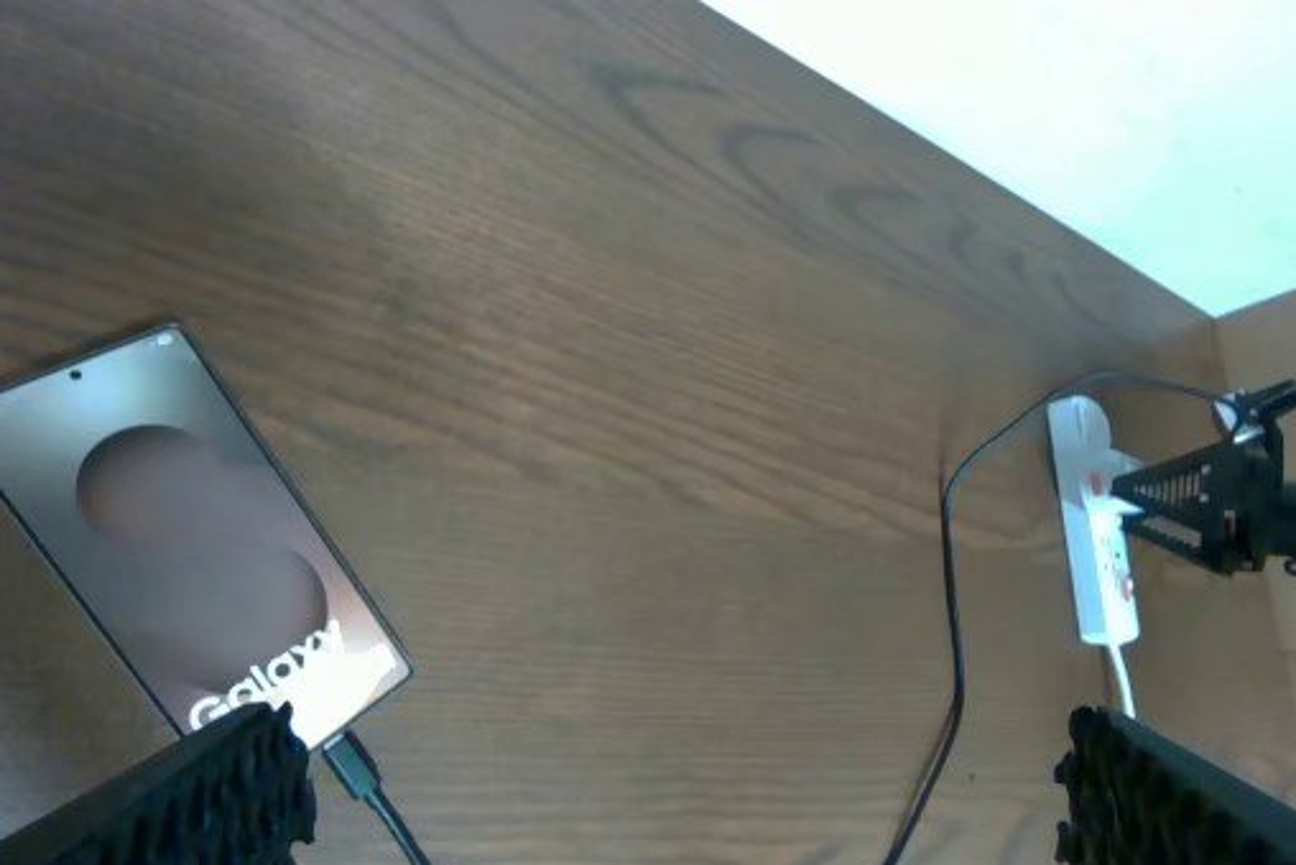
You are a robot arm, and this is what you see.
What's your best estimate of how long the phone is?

0.160 m

